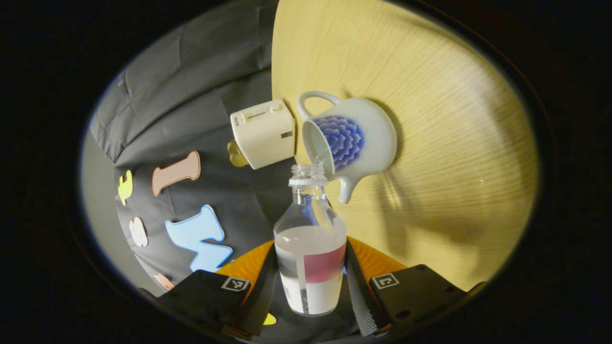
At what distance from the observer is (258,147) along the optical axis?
1.255ft

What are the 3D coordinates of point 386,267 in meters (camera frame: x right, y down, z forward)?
(0.055, 0.072, 0.075)

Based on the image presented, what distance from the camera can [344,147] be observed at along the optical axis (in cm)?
9.0

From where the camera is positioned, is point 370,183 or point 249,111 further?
point 249,111

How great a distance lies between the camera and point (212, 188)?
482mm

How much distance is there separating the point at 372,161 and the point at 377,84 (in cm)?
7.1

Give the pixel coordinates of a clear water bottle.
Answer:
(311, 248)

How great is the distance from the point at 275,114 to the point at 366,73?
0.28 m

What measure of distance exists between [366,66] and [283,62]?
25.5 centimetres

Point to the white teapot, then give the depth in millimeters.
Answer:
(356, 143), 91 millimeters

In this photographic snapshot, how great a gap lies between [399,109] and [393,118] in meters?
0.01

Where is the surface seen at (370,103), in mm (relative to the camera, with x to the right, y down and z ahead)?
(48, -61, 96)

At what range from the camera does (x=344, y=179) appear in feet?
0.37

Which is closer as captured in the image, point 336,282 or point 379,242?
point 336,282

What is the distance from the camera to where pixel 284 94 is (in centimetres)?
33.5

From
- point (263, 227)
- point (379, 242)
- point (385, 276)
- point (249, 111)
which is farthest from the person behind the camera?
point (263, 227)

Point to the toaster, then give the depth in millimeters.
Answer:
(265, 134), 344 millimeters

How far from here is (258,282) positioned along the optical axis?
0.07 metres

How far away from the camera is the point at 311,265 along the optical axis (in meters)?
0.09

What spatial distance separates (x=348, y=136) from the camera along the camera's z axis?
9.0cm
